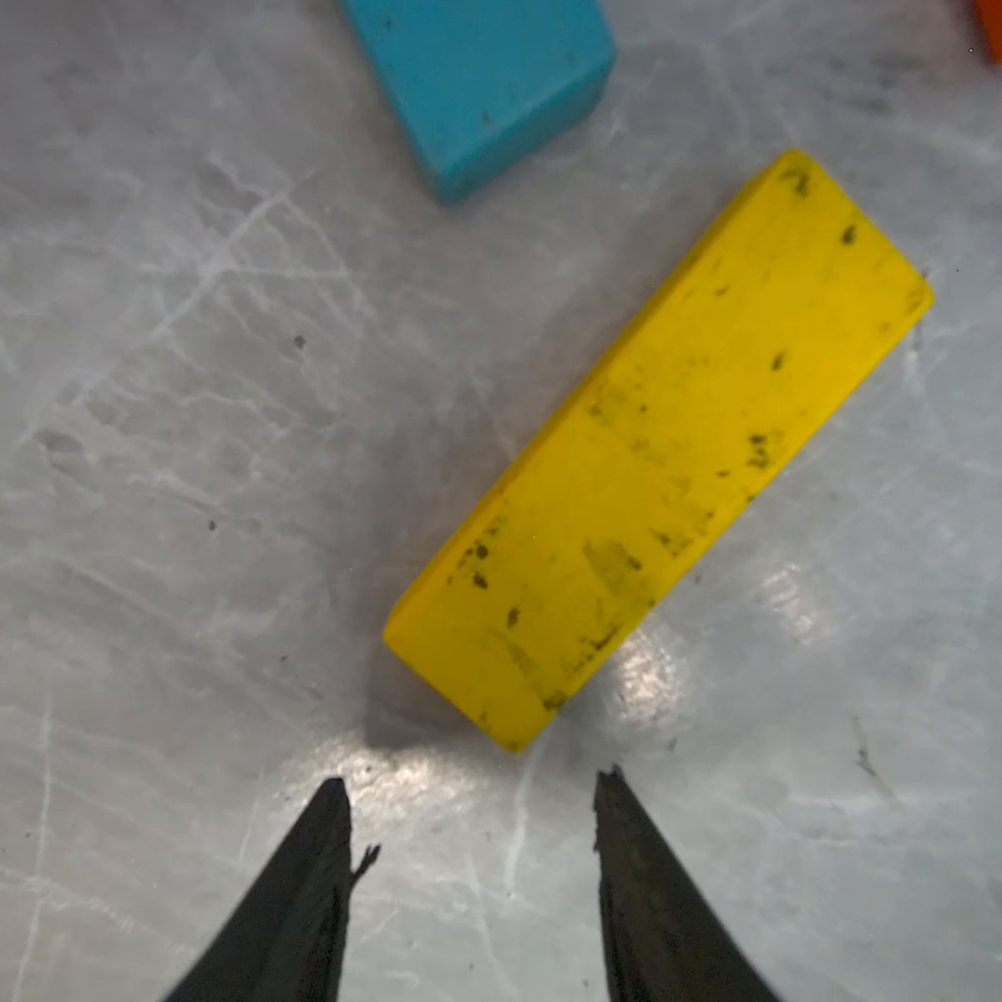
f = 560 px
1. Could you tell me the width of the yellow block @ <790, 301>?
0.031 metres
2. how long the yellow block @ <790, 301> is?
0.091 metres
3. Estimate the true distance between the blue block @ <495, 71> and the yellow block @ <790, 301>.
0.051 metres
